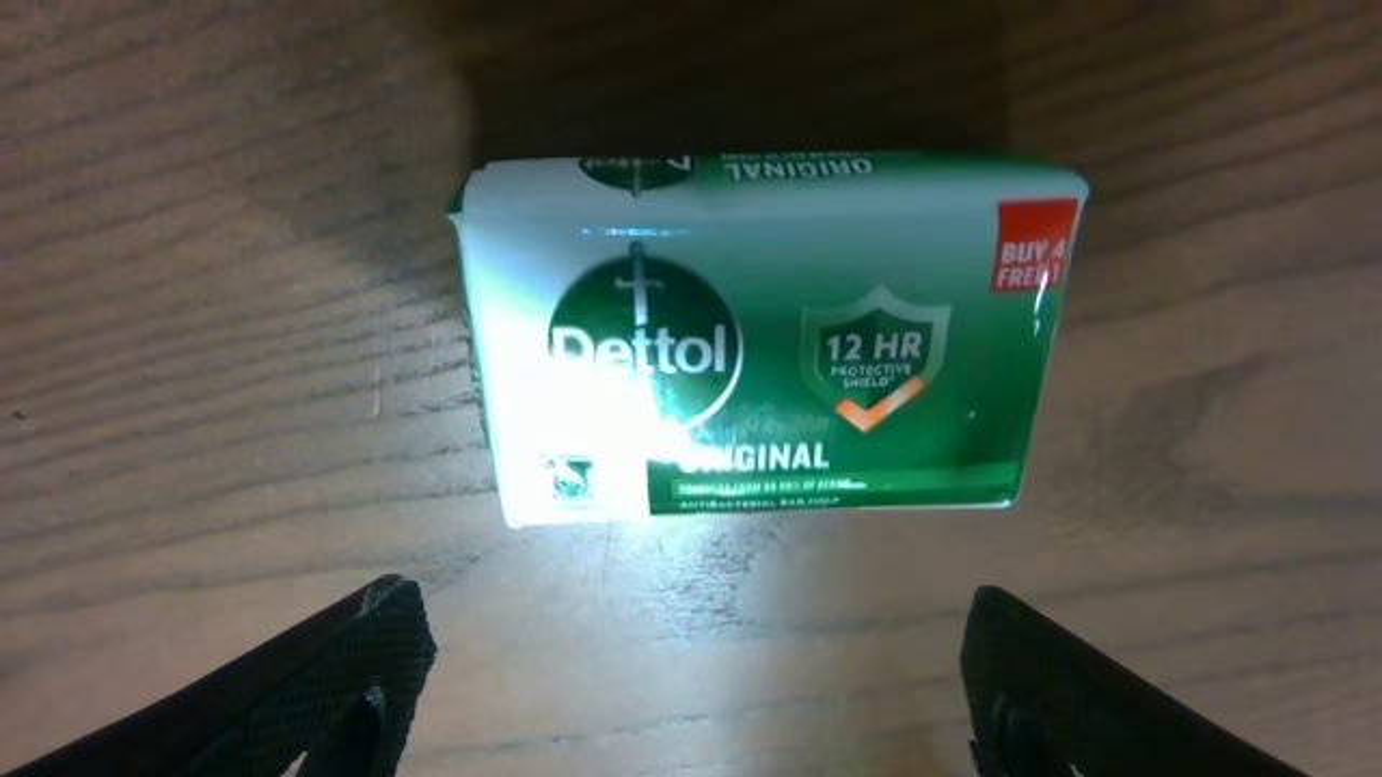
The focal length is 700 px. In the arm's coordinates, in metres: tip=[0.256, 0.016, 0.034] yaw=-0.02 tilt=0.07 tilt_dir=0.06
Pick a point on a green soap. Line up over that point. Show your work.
Green soap: pixel (767, 333)
Going straight down, the gripper lands at: (674, 536)
Offset right in the image: about 0.013 m
Offset up in the image: about 0.036 m
Image right, in the arm's axes = (cos(yaw), sin(yaw)) = (cos(-0.02), sin(-0.02)) = (1.000, -0.020)
Image up, in the arm's axes = (-sin(yaw), cos(yaw)) = (0.020, 1.000)
Move = offset right * image right + offset up * image up = 0.013 * (1.000, -0.020) + 0.036 * (0.020, 1.000) = (0.014, 0.036) m
Goal = tip + move = (0.256, 0.016) + (0.014, 0.036) = (0.270, 0.052) m
Length of the move = sqrt(0.014^2 + 0.036^2) = 0.039 m
Lined up before the move (within 0.02 m)? 0.039 >= 0.02, so no
